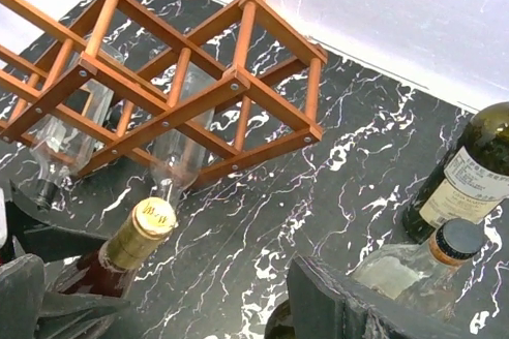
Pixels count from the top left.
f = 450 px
(1) Operator question: is the glossy brown wine bottle @ (501, 150) on the right of the gripper?
Solution: Yes.
(2) What's the camera depth reading for the glossy brown wine bottle @ (501, 150)? Answer in a sentence.
Solution: The depth is 40.1 centimeters.
